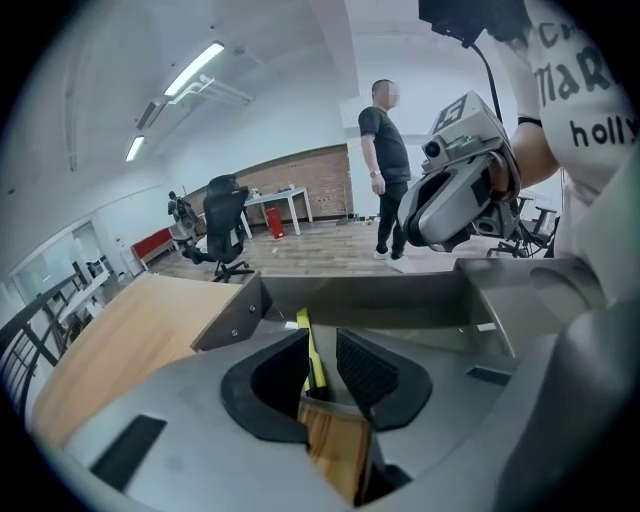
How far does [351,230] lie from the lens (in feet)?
8.21

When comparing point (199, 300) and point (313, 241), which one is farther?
point (313, 241)

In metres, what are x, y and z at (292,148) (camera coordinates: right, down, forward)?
(-0.581, -2.023, 2.490)

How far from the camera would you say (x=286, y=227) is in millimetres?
3120

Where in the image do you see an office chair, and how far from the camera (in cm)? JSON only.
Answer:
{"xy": [226, 225], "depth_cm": 116.4}

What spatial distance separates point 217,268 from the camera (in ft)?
4.53

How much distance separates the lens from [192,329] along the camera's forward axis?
172 mm

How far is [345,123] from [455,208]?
2733mm

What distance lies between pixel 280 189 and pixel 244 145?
1252 millimetres

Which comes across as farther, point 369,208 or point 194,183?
point 194,183

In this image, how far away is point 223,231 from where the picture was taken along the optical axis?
115.9 centimetres

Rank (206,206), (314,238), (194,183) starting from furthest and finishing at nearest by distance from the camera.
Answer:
(194,183)
(314,238)
(206,206)

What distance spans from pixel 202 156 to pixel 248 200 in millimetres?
2093

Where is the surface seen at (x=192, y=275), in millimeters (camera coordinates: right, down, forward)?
(-2091, 327, 1971)

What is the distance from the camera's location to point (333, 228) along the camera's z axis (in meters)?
2.67

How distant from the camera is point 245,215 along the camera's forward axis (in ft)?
9.41

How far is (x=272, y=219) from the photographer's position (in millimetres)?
2417

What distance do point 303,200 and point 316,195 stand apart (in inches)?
12.14
